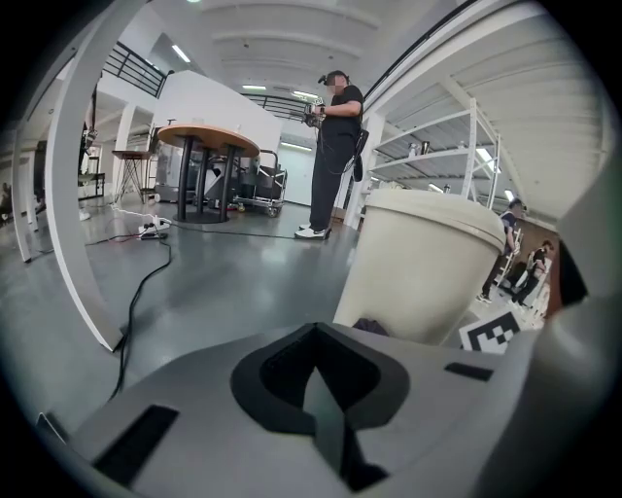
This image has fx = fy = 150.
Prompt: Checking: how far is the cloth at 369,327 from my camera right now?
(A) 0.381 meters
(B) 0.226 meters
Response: B

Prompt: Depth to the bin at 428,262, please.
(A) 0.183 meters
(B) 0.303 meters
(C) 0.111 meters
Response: A

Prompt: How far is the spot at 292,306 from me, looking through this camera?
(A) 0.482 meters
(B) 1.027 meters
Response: A

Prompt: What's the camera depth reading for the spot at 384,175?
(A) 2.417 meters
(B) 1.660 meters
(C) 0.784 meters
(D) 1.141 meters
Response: A

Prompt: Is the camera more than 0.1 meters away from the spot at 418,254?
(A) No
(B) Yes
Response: B

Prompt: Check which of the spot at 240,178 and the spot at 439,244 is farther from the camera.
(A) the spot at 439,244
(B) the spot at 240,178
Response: B

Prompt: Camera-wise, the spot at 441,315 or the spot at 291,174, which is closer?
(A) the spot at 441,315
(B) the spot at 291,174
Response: A

